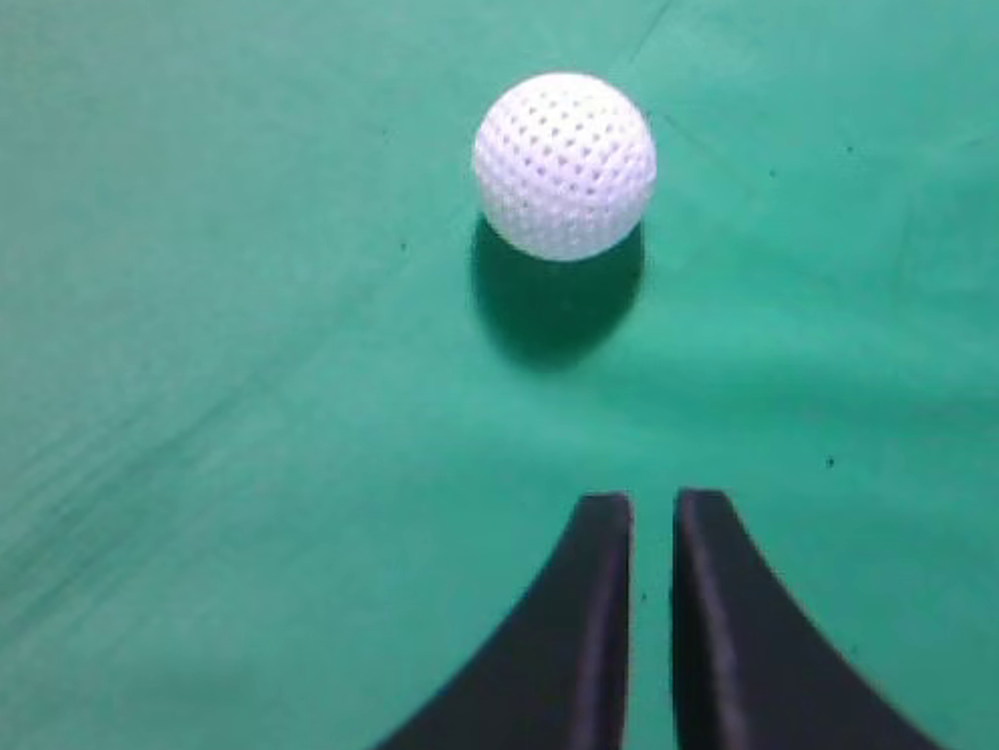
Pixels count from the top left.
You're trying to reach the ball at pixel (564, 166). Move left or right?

left

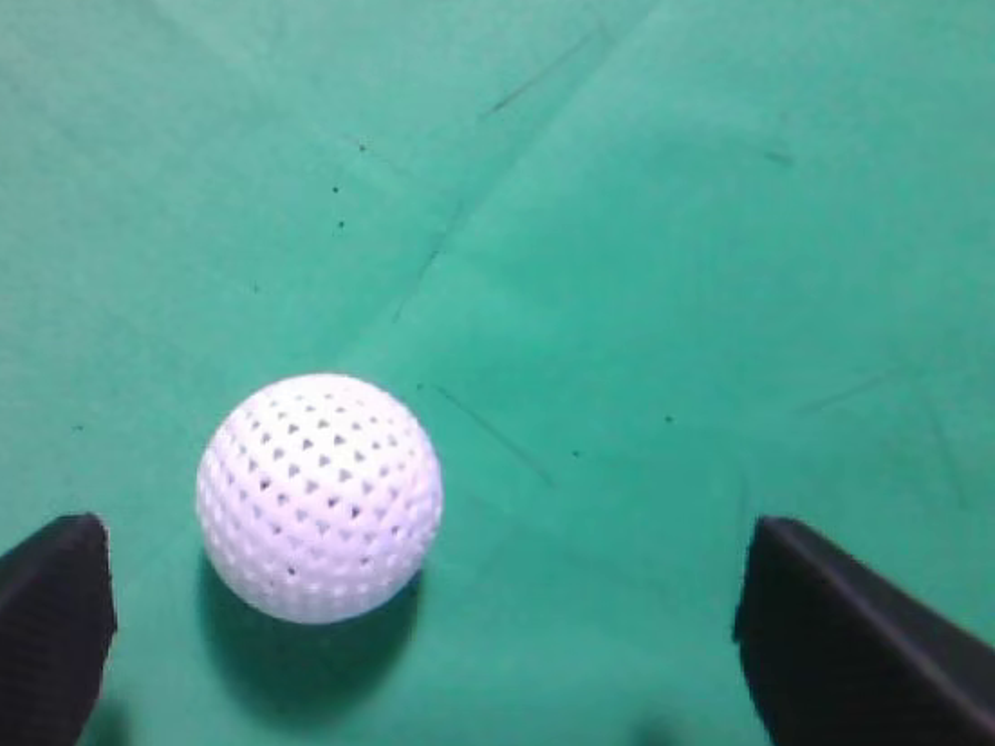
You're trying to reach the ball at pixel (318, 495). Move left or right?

left

